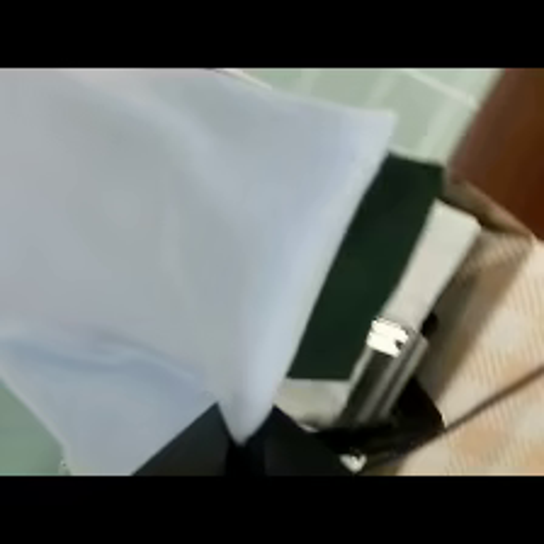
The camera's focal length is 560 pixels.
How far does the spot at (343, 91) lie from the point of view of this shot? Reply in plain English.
Relative to the camera, the spot at (343, 91) sits at a depth of 421 mm.

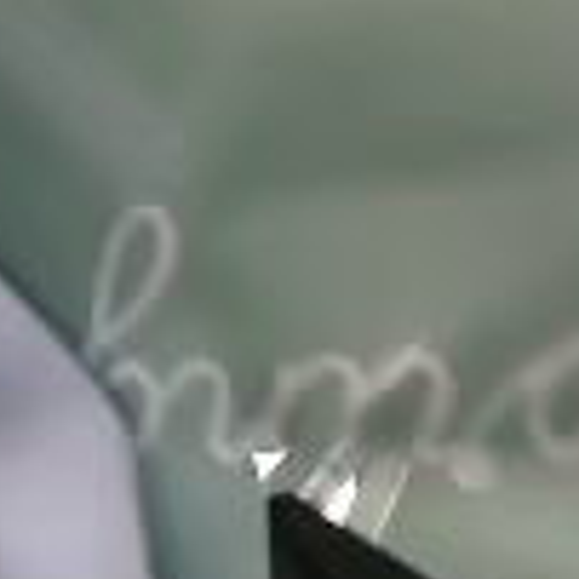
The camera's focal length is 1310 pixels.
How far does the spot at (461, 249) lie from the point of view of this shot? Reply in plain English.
Relative to the camera, the spot at (461, 249) sits at a depth of 159 mm.

